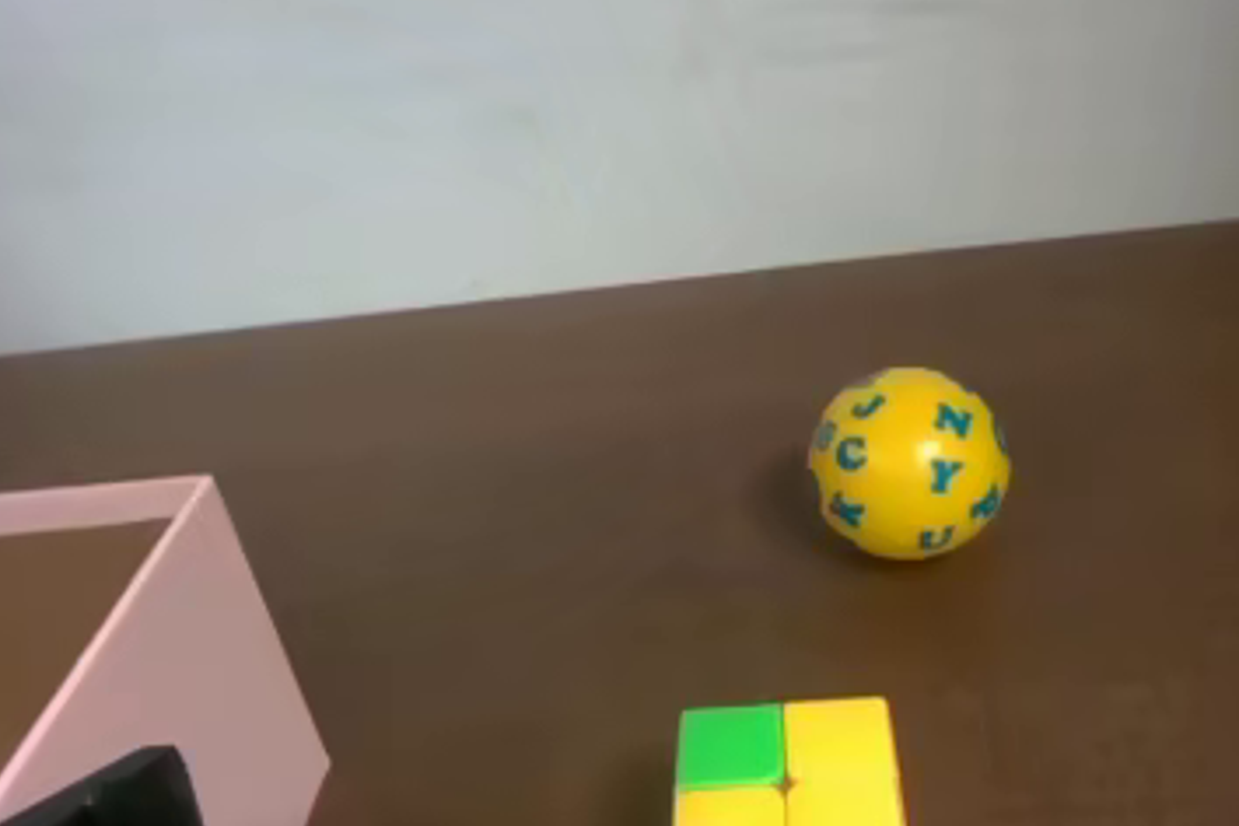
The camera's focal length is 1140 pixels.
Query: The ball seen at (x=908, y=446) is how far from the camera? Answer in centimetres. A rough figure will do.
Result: I'd say 36cm.
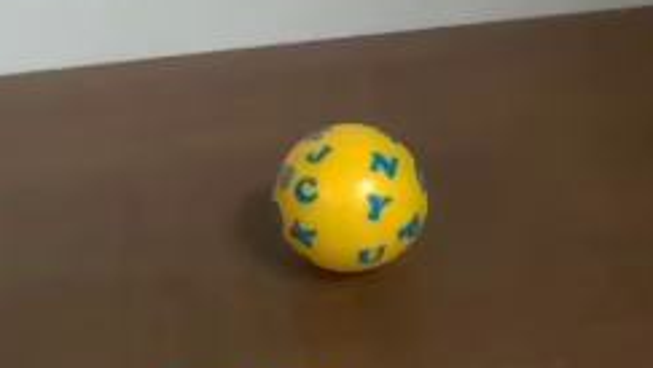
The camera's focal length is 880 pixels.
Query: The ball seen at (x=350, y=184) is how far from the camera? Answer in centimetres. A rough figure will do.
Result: I'd say 36cm.
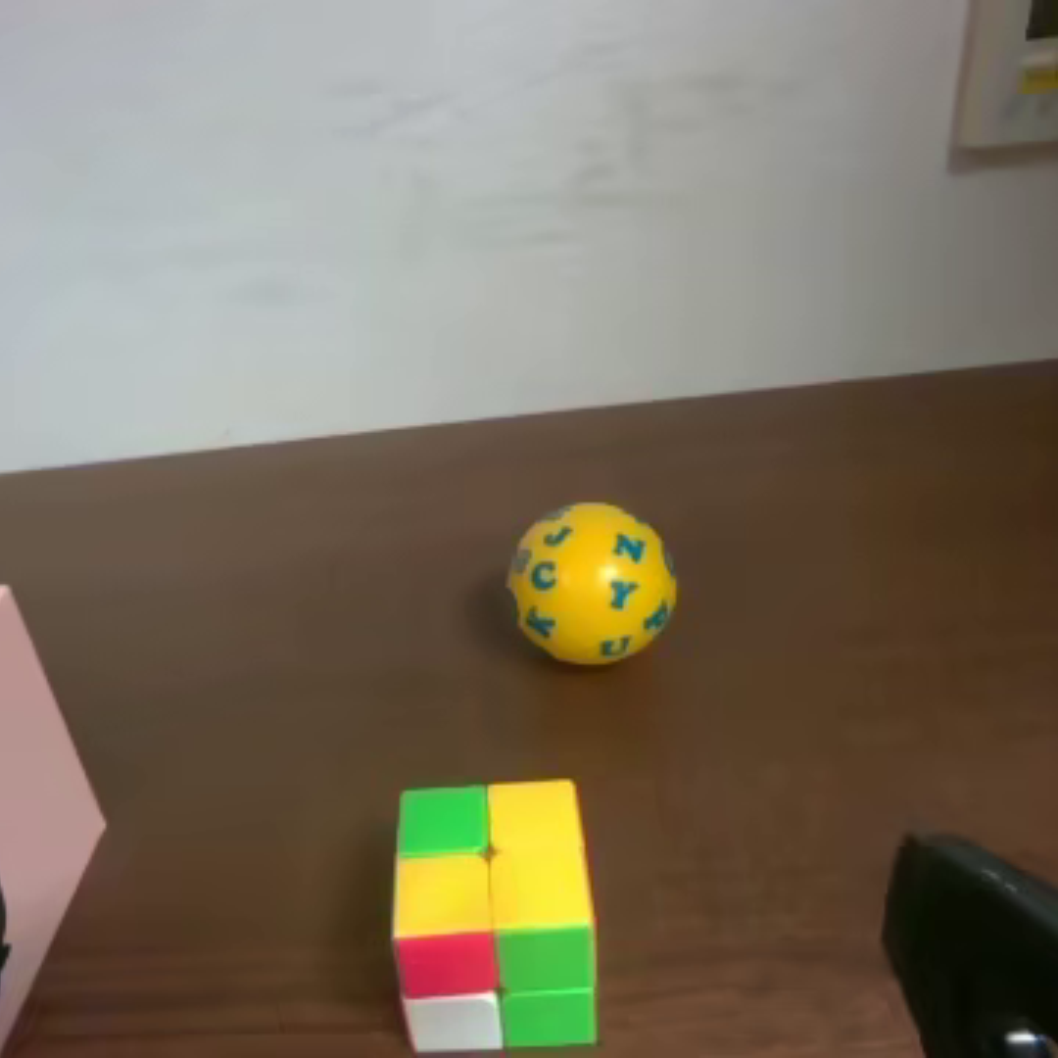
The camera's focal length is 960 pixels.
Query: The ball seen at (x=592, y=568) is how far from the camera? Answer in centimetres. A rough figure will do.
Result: I'd say 36cm.
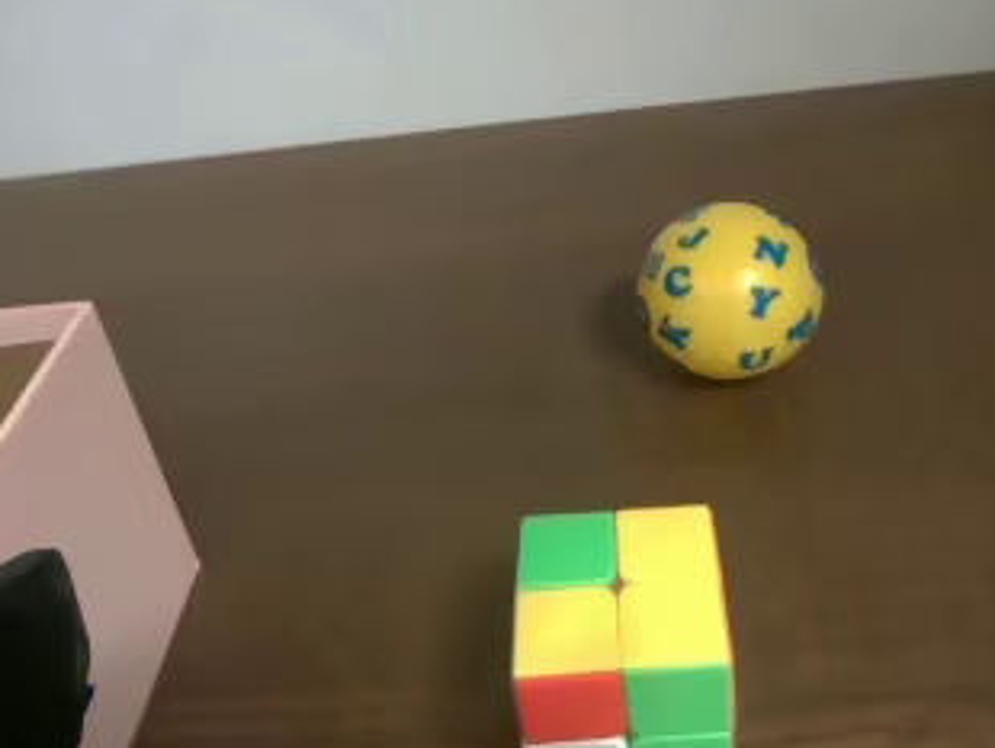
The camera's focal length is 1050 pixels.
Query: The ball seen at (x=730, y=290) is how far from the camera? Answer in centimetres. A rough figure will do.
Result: I'd say 36cm.
